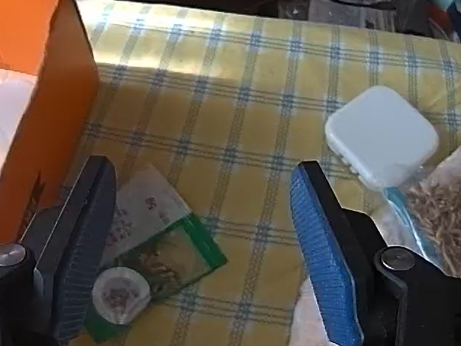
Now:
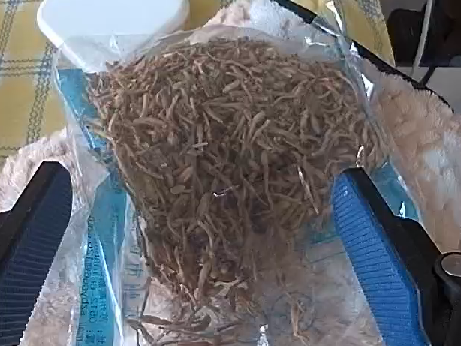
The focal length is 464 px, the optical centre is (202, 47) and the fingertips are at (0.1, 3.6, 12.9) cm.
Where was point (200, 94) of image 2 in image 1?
out of view
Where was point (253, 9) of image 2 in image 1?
out of view
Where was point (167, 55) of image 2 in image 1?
[459, 187]
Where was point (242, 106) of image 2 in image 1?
out of view
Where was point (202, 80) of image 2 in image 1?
out of view
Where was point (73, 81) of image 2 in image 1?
[397, 196]
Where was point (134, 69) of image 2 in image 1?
[435, 193]
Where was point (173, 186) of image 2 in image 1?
out of view
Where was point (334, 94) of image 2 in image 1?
out of view
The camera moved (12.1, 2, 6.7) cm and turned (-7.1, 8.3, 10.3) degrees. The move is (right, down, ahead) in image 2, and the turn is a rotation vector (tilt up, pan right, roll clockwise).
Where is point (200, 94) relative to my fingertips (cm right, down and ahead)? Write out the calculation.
Same point in image 1: out of view, so can't triangulate
Depth by eye ≈ 14.8 cm
Right of the camera = (x - centre x) × depth / focal length = (200 - 202) × 14.8 / 464 = -0.1 cm
Down from the camera = (y - centre y) × depth / focal length = (94 - 47) × 14.8 / 464 = 1.5 cm
From the fingertips = (right, down, depth) - fingertips = (-0.1, 1.5, 14.8) - (0.1, 3.6, 12.9) = (-0.2, -2.1, 1.9) cm
Is that point where the fingertips would close? no
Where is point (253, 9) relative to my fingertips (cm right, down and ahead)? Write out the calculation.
Same point in image 1: out of view, so can't triangulate
Depth by eye ≈ 19.6 cm
Right of the camera = (x - centre x) × depth / focal length = (253 - 202) × 19.6 / 464 = 2.2 cm
Down from the camera = (y - centre y) × depth / focal length = (9 - 47) × 19.6 / 464 = -1.6 cm
From the fingertips = (right, down, depth) - fingertips = (2.2, -1.6, 19.6) - (0.1, 3.6, 12.9) = (2.1, -5.2, 6.7) cm
Is that point where the fingertips would close? no
